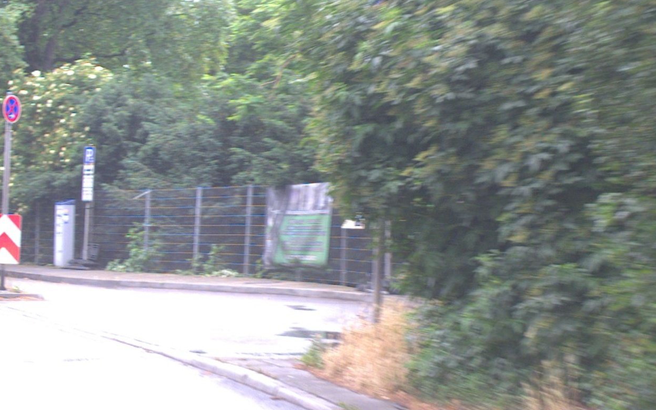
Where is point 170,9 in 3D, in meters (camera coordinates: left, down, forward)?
(4.57, -5.63, 52.49)

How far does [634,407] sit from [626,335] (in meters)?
1.28

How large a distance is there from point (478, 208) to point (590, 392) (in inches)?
79.8

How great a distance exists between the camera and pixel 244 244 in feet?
134

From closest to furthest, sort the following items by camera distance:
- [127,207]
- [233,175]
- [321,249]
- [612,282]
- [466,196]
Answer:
1. [612,282]
2. [466,196]
3. [321,249]
4. [233,175]
5. [127,207]

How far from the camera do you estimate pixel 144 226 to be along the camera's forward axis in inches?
1747

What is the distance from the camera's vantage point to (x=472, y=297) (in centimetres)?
1392

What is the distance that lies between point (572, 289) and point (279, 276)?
82.7 feet

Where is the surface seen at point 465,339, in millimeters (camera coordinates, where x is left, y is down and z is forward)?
(-951, 931, 12564)

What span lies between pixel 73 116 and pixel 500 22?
35265 millimetres

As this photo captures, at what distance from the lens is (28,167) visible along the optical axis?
46.5 meters

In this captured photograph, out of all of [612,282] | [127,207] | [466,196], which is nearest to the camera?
[612,282]

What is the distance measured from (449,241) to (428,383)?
1.05m

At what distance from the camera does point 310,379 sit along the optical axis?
48.3 ft

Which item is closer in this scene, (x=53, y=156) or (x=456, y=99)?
(x=456, y=99)

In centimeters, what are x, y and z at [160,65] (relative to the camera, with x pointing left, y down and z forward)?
(520, -430, 5611)

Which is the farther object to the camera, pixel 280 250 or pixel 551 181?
pixel 280 250

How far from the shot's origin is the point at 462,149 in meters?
12.0

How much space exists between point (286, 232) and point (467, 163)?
24456mm

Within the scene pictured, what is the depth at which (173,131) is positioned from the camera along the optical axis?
43.0 meters

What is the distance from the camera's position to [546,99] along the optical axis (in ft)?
38.2

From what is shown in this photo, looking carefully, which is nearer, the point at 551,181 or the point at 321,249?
the point at 551,181

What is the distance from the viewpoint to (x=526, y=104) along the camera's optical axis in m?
11.7
